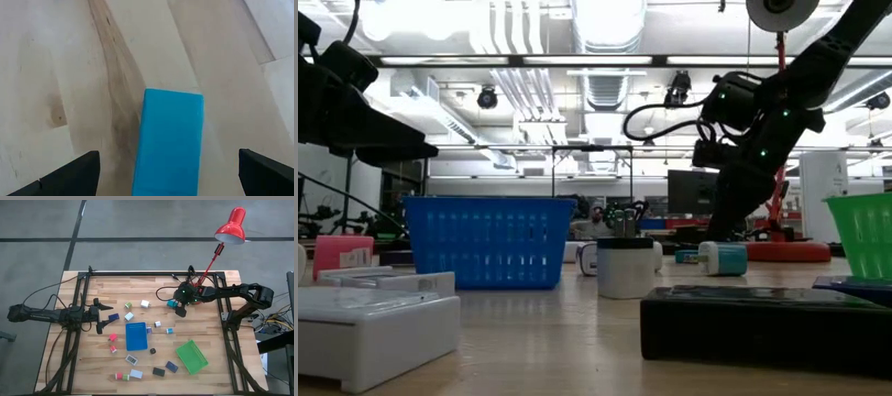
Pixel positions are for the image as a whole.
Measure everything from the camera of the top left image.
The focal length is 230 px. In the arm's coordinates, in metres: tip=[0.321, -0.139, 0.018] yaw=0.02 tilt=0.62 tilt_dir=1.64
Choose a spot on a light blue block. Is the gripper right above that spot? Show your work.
Light blue block: pixel (169, 147)
Going straight down, the gripper lands at: (172, 165)
Error right in the picture: about -0.001 m
Error up in the picture: about 0.011 m
Picture right, in the arm's axes = (cos(yaw), sin(yaw)) = (cos(0.02), sin(0.02)) = (1.000, 0.020)
Picture up, in the arm's axes = (-sin(yaw), cos(yaw)) = (-0.020, 1.000)
Move = error right * picture right + error up * picture up = -0.001 * (1.000, 0.020) + 0.011 * (-0.020, 1.000) = (-0.001, 0.011) m
Target = tip + move = (0.321, -0.139) + (-0.001, 0.011) = (0.320, -0.128) m
Length of the move = sqrt((-0.001)^2 + 0.011^2) = 0.011 m
Lined up (within 0.02 m)? 0.011 < 0.02, so yes
